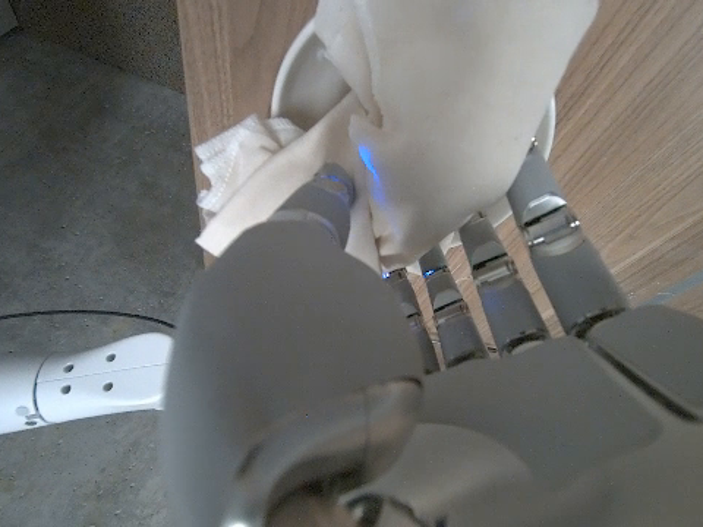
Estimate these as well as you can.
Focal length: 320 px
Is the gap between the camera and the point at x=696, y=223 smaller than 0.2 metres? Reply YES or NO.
NO
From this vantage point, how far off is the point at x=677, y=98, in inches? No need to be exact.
7 inches from the camera.
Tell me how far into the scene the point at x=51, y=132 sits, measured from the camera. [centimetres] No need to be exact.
About 90 centimetres.
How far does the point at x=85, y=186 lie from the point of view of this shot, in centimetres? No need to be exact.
Around 86 centimetres.
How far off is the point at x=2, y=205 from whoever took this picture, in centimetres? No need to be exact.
Close to 79 centimetres.
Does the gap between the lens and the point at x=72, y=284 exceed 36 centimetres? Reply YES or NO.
YES
